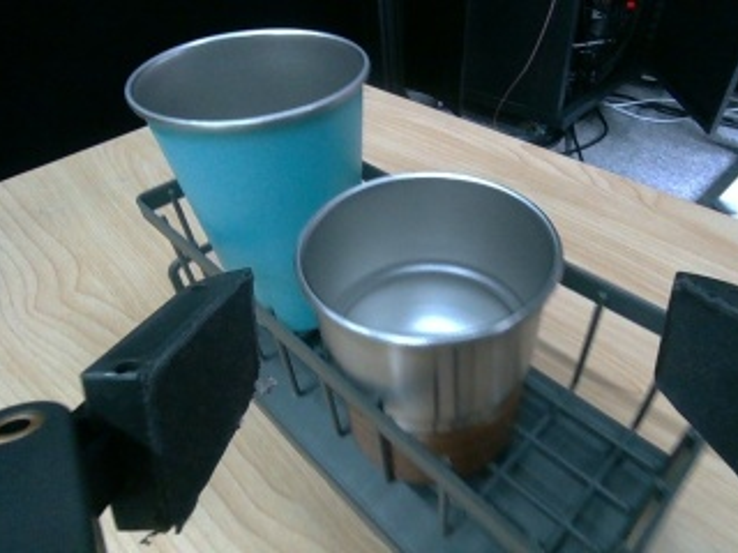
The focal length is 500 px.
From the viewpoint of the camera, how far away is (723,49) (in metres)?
1.295

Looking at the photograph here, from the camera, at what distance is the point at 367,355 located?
0.133 meters

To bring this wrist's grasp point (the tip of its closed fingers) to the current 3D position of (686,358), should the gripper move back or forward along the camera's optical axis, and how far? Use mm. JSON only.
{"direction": "back", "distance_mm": 32}

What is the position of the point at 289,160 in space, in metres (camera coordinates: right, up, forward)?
(-0.026, 0.038, 0.166)

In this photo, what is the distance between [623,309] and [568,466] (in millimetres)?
65

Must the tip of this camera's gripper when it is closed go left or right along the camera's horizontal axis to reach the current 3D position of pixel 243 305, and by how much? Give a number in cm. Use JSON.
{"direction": "left", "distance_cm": 3.9}

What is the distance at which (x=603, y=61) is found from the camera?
5.294ft

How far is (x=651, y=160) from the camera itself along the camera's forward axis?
1511mm

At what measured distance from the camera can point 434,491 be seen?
7.96 inches

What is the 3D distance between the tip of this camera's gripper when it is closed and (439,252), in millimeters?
85

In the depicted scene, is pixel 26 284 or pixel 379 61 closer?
pixel 26 284

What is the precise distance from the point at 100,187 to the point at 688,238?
0.467m

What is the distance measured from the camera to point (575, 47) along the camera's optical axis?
5.054 feet

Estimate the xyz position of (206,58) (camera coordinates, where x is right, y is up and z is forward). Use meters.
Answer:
(-0.065, 0.089, 0.208)

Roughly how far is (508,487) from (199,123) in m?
0.163

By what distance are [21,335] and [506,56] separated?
154.2cm

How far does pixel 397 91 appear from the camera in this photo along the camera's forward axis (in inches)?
62.41

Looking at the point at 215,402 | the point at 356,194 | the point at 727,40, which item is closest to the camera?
the point at 215,402

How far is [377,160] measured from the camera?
44.3 cm

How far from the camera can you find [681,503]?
0.675 feet

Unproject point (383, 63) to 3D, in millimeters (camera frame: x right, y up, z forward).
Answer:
(48, 641, 1504)

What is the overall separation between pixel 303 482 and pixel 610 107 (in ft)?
6.389

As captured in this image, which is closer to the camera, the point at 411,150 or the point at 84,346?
the point at 84,346

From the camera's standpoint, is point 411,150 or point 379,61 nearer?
point 411,150

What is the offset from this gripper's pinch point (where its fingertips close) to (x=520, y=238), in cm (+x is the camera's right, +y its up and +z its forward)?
(3.4, 1.9, 5.6)

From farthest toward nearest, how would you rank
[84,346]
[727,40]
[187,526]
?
[727,40] > [84,346] > [187,526]

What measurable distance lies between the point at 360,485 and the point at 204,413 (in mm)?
155
